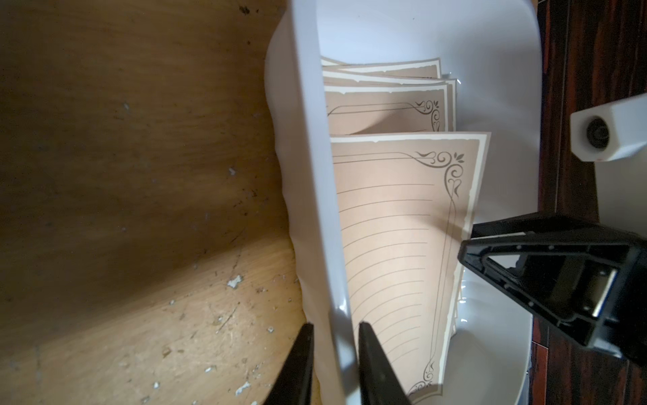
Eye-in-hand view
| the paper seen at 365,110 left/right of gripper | Right. |
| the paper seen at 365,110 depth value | 15.6 cm. |
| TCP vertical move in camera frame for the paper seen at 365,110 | Up. |
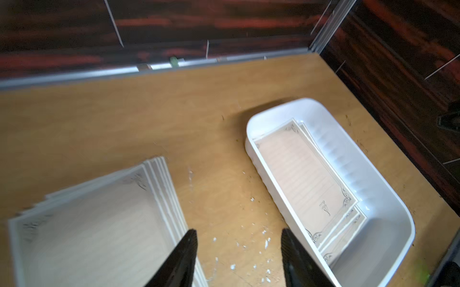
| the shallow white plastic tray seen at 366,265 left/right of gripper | Right. |
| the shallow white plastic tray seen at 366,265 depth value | 29.7 cm. |
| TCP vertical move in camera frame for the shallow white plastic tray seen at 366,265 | Down. |
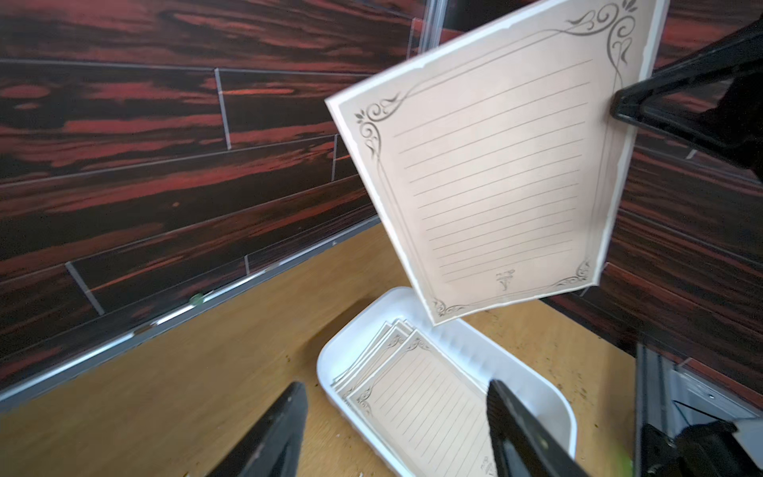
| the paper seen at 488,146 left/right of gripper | Right. |
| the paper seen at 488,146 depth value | 18.7 cm. |
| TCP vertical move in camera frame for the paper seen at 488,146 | Up. |
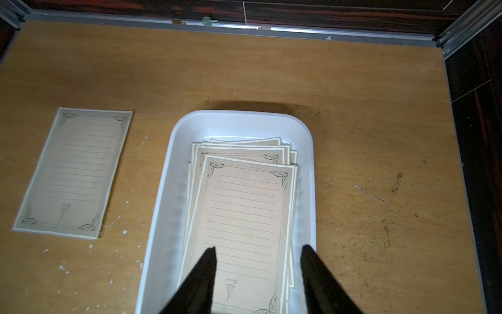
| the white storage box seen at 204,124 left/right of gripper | Left. |
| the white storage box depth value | 33.6 cm. |
